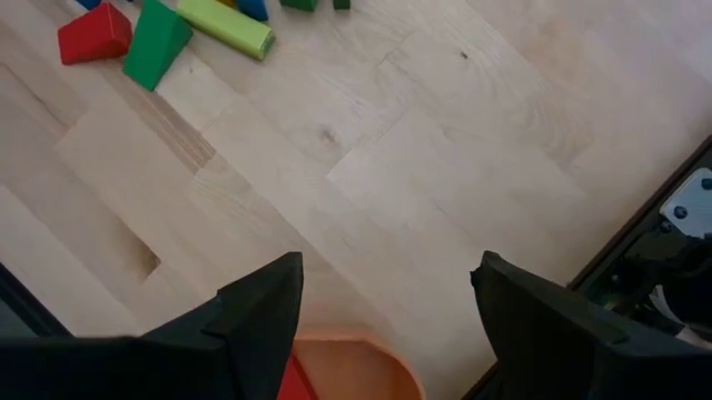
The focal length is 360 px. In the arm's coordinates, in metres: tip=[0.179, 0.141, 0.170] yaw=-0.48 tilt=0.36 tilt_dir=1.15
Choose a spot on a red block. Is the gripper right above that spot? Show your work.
Red block: at (95, 37)
Where the gripper would land: (376, 225)
Gap right in the image ≈ -0.219 m
Gap up in the image ≈ 0.146 m
Image right, in the arm's axes = (cos(yaw), sin(yaw)) = (cos(-0.48), sin(-0.48)) = (0.887, -0.462)
Image up, in the arm's axes = (-sin(yaw), cos(yaw)) = (0.462, 0.887)
Move = gap right × image right + gap up × image up = -0.219 × (0.887, -0.462) + 0.146 × (0.462, 0.887) = (-0.127, 0.231) m
Goal = tip + move = (0.179, 0.141) + (-0.127, 0.231) = (0.052, 0.372) m
Length of the move = √((-0.127)² + 0.231²) = 0.264 m
Lined up (within 0.02 m)? 0.264 ≥ 0.02, so no
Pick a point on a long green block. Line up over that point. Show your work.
Long green block: at (164, 32)
Where the gripper would land: (376, 225)
Gap right in the image ≈ -0.167 m
Gap up in the image ≈ 0.151 m
Image right, in the arm's axes = (cos(yaw), sin(yaw)) = (cos(-0.48), sin(-0.48)) = (0.887, -0.462)
Image up, in the arm's axes = (-sin(yaw), cos(yaw)) = (0.462, 0.887)
Move = gap right × image right + gap up × image up = -0.167 × (0.887, -0.462) + 0.151 × (0.462, 0.887) = (-0.078, 0.211) m
Goal = tip + move = (0.179, 0.141) + (-0.078, 0.211) = (0.101, 0.352) m
Length of the move = √((-0.078)² + 0.211²) = 0.225 m
Already lined up (within 0.02 m)? 0.225 ≥ 0.02, so no
